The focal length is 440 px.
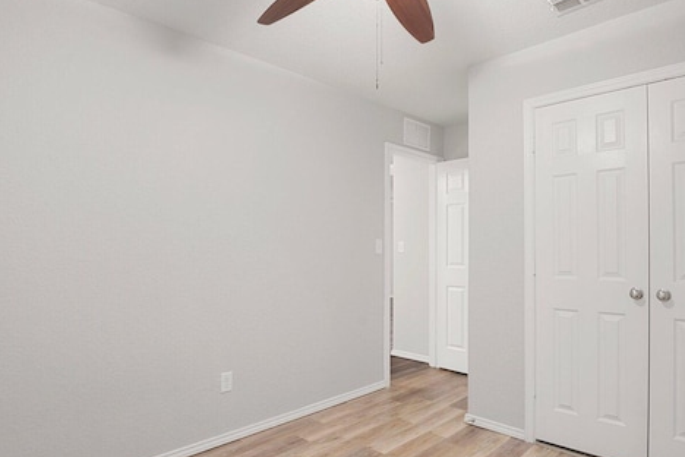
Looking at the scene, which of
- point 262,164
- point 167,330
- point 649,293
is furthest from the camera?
point 262,164

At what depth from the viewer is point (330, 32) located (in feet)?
8.82

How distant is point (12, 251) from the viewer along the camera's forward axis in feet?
7.26

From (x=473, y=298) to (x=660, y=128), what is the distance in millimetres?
1514

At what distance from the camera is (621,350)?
2299mm

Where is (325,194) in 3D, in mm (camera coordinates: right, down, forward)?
(-116, -265, 3470)

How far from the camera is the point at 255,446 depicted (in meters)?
2.77

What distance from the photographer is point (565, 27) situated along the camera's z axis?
2.50m

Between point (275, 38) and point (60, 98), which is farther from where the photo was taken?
point (275, 38)

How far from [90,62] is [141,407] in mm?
1886

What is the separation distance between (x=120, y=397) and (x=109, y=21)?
2.04m

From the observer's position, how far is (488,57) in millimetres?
2953

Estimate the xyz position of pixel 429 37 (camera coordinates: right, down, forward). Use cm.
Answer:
(39, -84, 193)

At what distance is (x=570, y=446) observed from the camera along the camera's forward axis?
97.3 inches

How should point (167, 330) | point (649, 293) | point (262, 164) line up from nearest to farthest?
point (649, 293) < point (167, 330) < point (262, 164)

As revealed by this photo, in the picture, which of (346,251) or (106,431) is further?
(346,251)

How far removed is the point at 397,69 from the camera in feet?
10.4

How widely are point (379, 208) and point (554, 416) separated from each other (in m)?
2.12

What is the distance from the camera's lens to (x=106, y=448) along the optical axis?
2.40m

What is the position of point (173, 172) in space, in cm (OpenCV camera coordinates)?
(-99, -33, 272)

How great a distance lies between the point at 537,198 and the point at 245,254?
1957mm

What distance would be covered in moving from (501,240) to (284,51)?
6.29 ft

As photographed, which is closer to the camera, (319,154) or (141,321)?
(141,321)
